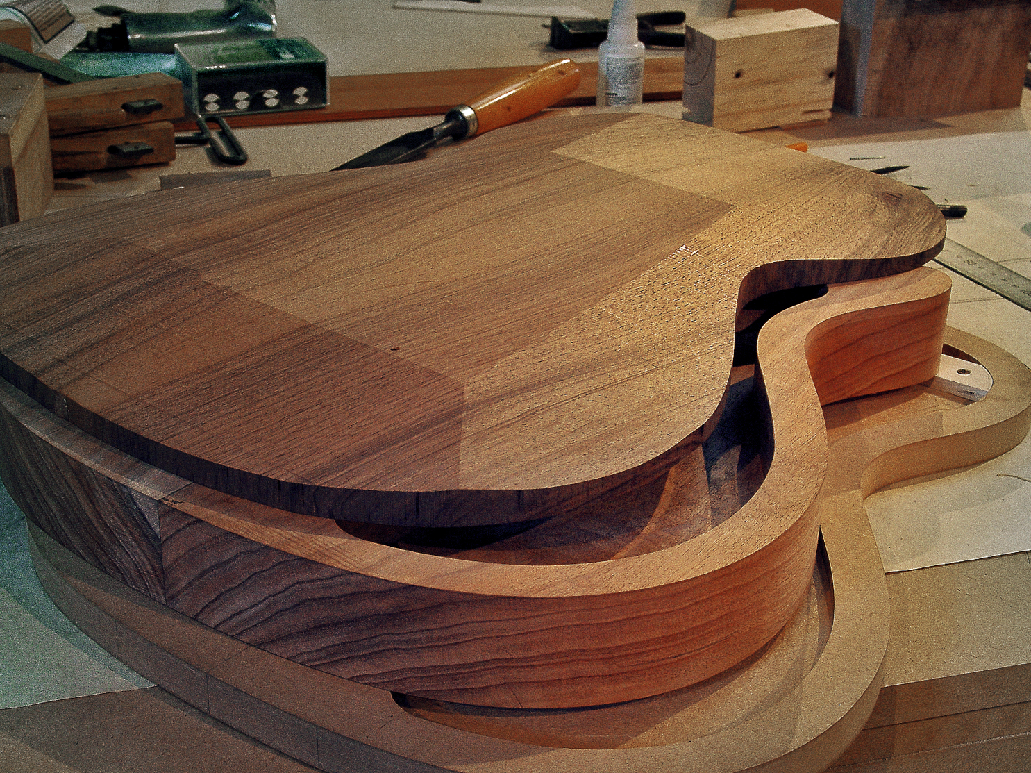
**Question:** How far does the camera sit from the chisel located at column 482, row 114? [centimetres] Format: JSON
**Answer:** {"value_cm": 120.8}

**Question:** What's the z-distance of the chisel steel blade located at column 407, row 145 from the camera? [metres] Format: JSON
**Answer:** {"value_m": 1.138}

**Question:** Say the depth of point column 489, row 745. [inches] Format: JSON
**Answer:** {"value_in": 26.3}

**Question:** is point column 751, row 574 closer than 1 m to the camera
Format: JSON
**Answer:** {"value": true}

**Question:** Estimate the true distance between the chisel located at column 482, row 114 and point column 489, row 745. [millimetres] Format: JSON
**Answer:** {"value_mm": 665}

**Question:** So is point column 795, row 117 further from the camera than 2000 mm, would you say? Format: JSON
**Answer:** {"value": false}

